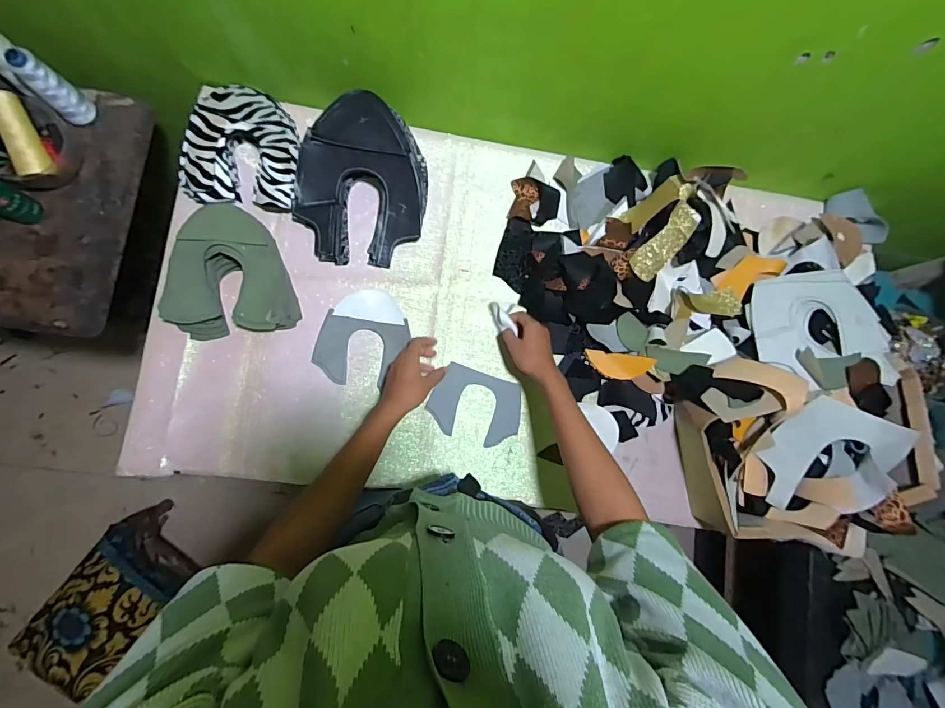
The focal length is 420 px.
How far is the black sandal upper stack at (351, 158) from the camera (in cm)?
64.4
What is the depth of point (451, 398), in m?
0.680
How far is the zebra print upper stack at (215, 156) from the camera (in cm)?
64.1
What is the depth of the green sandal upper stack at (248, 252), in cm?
61.7
